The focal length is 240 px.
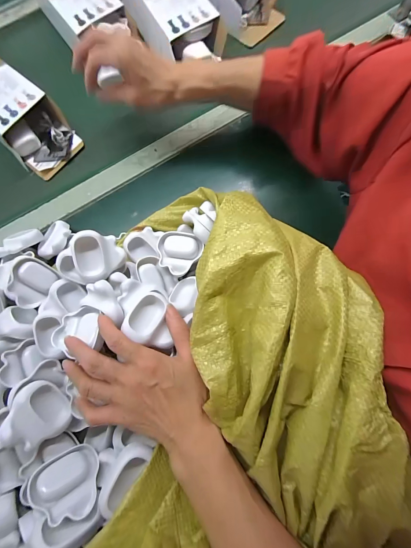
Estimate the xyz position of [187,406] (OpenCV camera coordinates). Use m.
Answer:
(-0.017, 0.125, 0.212)

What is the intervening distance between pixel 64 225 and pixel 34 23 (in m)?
0.474

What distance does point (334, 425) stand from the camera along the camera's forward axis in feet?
0.612

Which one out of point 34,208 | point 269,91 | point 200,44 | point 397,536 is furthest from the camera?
point 200,44

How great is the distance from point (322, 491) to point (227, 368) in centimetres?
11.2

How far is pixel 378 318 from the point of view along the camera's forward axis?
0.200m

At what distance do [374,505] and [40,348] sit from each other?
34.7 cm

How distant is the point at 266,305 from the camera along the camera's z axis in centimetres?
20.1

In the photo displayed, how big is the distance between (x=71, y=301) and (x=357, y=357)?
317 mm

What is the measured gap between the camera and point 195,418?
0.687 ft

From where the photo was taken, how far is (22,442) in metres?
0.206

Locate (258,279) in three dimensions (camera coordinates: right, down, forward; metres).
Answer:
(0.046, 0.008, 0.219)

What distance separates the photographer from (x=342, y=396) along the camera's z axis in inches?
7.63

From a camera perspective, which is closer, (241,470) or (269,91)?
(241,470)

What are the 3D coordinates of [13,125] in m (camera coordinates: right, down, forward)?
(-0.302, -0.226, 0.375)

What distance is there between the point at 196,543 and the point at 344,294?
9.86 inches

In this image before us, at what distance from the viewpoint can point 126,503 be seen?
0.614 feet

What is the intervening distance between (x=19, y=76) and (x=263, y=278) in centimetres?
50.6

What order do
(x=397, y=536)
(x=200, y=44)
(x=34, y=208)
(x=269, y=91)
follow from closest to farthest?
(x=397, y=536), (x=269, y=91), (x=34, y=208), (x=200, y=44)

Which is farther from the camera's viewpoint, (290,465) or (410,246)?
(410,246)

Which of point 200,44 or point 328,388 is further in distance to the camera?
point 200,44

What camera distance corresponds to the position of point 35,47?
52.6 centimetres

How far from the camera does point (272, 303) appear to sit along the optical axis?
19.8 centimetres
